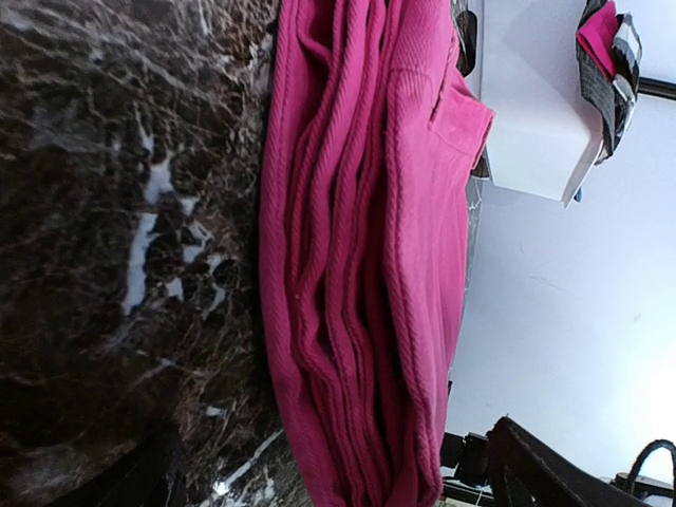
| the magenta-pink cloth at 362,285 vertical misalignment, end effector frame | 0.033 meters up. |
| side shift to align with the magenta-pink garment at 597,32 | 0.279 meters to the right. |
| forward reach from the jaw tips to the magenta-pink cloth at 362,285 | 0.036 meters. |
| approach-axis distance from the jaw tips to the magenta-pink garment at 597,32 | 0.270 meters. |
